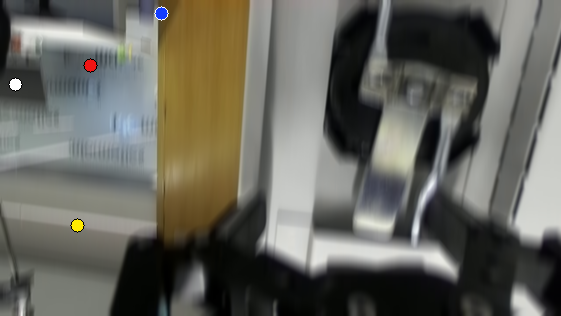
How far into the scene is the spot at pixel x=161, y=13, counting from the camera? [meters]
2.39

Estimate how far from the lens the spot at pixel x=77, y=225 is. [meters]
2.92

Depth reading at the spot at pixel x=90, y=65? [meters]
2.68

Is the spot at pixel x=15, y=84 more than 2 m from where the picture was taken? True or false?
true

